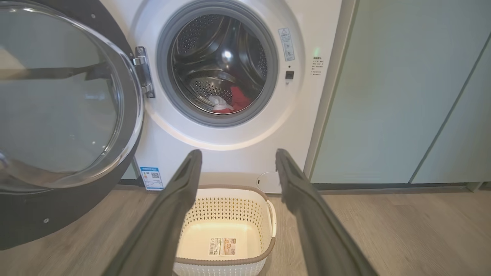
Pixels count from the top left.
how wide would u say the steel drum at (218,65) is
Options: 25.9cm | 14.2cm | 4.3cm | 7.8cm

25.9cm

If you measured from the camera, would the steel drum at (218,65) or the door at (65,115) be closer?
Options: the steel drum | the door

the door

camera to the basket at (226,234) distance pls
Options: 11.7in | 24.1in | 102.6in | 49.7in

24.1in

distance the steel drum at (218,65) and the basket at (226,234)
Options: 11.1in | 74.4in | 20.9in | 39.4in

20.9in

